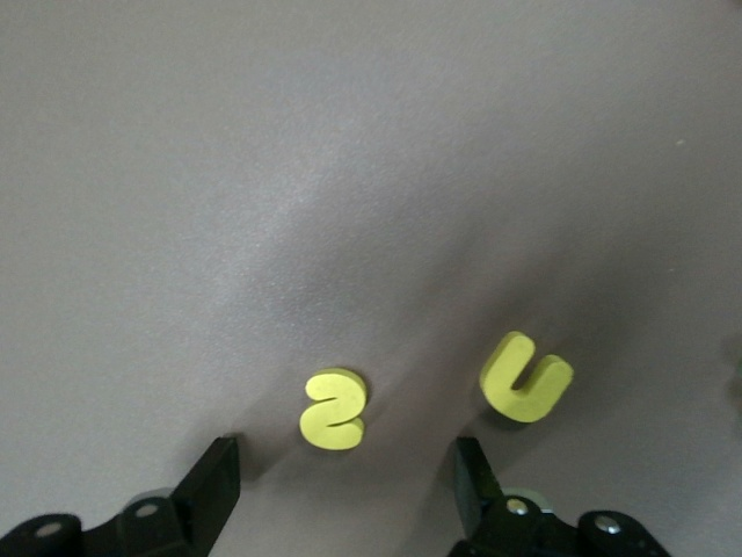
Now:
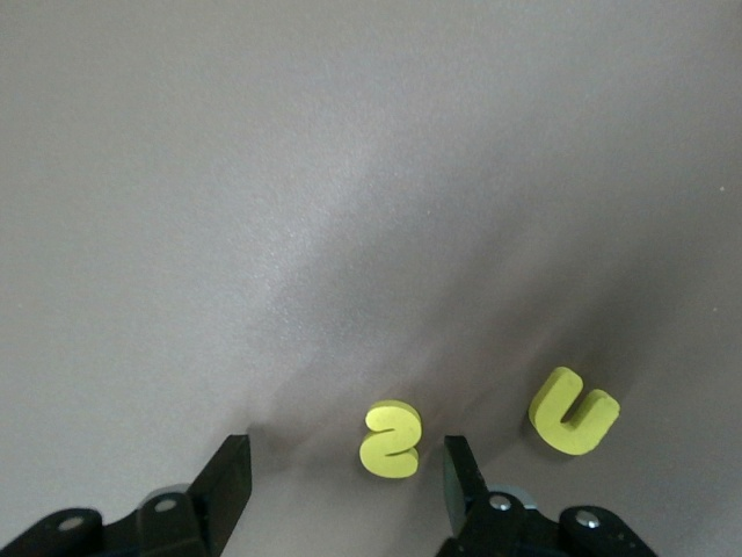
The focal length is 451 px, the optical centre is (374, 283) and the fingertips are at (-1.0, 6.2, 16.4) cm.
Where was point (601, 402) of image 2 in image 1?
[553, 367]
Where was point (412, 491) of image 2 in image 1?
[358, 463]
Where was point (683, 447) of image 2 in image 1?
[637, 412]
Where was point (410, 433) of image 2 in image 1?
[354, 402]
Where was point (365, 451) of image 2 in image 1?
[306, 422]
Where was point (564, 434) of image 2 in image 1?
[514, 401]
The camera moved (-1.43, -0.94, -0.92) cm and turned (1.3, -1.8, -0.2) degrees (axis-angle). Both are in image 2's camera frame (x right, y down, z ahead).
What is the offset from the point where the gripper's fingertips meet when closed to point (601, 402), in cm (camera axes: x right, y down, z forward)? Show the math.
Same point in image 1: (553, 367)
Lens distortion: small
With the camera's turn undone = (553, 367) rotated by (-1.3, 1.8, 0.2) degrees = (570, 379)
Shift in x = 570 - 601 = -31 px
Pixels from centre = 570 - 374 = 196 px
Depth = (focal length * move right - pixels from centre * move ahead) / shift = (451 * (-1.43) - 196 * (-0.92)) / (-31) = (-644.93 - (-180.32)) / (-31) = -464.61 / (-31) = 15.0 cm
Right of the camera = (x - centre x) * depth / focal length = (601 - 374) * 15.0 / 451 = 7.5 cm
Down from the camera = (y - centre y) * depth / focal length = (402 - 283) * 15.0 / 451 = 4.0 cm
From the fingertips = (right, down, depth) - fingertips = (7.5, 4.0, 15.0) - (-1.0, 6.2, 16.4) = (8.5, -2.2, -1.4) cm
Is that point where the fingertips would close? no
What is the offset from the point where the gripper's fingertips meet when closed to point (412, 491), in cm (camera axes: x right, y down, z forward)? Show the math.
Same point in image 1: (358, 463)
Lens distortion: small
With the camera's turn undone = (358, 463) rotated by (-1.3, 1.8, 0.2) degrees = (371, 475)
Shift in x = 371 - 412 = -41 px
Pixels from centre = 371 - 374 = -3 px
Depth = (focal length * move right - pixels from centre * move ahead) / shift = (451 * (-1.43) - (-3) * (-0.92)) / (-41) = (-644.93 - 2.76) / (-41) = -647.69 / (-41) = 15.8 cm
Right of the camera = (x - centre x) * depth / focal length = (412 - 374) * 15.8 / 451 = 1.3 cm
Down from the camera = (y - centre y) * depth / focal length = (491 - 283) * 15.8 / 451 = 7.3 cm
From the fingertips = (right, down, depth) - fingertips = (1.3, 7.3, 15.8) - (-1.0, 6.2, 16.4) = (2.3, 1.1, -0.6) cm
Is that point where the fingertips would close? maybe
